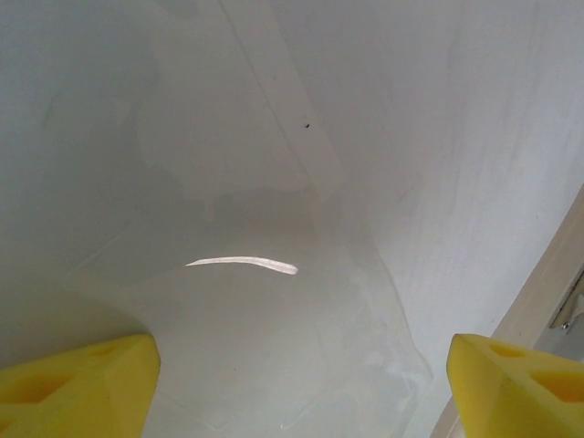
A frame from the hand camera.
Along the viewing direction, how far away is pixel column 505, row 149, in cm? 13.4 cm or so.
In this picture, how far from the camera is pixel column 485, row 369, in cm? 7.5 cm from the camera.
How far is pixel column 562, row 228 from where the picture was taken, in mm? Roughly 176 mm from the viewpoint.
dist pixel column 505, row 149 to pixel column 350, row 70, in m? Approximately 0.077 m.
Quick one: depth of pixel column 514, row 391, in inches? Its depth is about 2.6 in.
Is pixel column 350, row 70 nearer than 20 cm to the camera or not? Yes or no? Yes.
